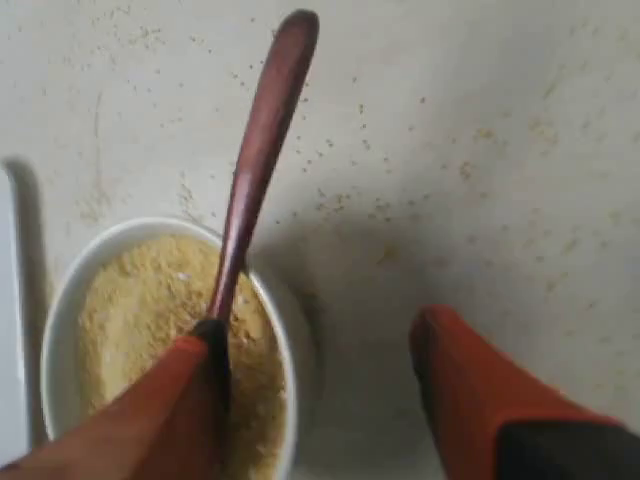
The surface at x=498, y=332 to the surface at x=369, y=204, how far? (Unit: millimeters) Answer: 65
camera-to-surface at x=389, y=39 minus camera-to-surface at x=561, y=207? (Unit: millimeters) Answer: 27
Could you work out the distance between the surface at x=411, y=239 and the surface at x=389, y=39? (Unit: millimeters) Answer: 76
Range to the surface at x=369, y=204? (Unit: millimeters) Answer: 193
Where along the depth axis is the surface at x=181, y=237, counting from the camera? (Unit: millimeters) Answer: 180
Could you work out the distance between the surface at x=181, y=237 and the surface at x=561, y=207? (Unit: millimeters) Answer: 130
